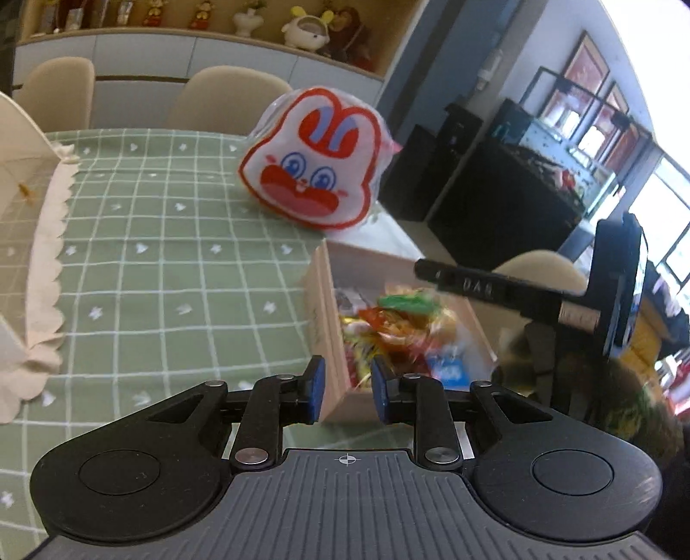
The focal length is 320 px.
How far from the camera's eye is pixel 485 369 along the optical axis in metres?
0.347

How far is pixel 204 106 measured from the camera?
2.618 ft

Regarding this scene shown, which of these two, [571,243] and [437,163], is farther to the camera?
[437,163]

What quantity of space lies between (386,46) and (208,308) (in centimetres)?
146.5

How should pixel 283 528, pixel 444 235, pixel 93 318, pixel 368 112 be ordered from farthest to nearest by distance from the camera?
pixel 444 235, pixel 368 112, pixel 93 318, pixel 283 528

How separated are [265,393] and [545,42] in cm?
277.4

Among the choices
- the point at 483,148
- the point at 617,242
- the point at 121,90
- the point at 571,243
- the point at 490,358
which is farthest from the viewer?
the point at 483,148

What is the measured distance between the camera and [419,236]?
2.401m

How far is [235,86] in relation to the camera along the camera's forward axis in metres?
0.803

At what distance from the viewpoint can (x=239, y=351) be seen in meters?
0.305

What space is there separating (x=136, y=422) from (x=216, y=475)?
0.030 metres

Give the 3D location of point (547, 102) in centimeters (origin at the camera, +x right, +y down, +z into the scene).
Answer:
(165.4, -149.8, 194.7)

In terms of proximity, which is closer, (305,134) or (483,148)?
(305,134)

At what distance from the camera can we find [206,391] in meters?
0.085

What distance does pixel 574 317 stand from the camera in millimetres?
166

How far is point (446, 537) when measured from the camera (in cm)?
3.8

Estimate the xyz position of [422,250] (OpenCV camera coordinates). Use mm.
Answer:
(551, -250, 2277)

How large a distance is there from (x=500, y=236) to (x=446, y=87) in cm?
153.3

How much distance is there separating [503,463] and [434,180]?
2.486 metres

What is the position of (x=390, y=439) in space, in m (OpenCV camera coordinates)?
(0.044, 0.156, 0.297)

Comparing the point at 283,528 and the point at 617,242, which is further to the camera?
the point at 617,242

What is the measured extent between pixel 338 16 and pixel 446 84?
170.9cm

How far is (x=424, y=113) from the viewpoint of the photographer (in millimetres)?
2680
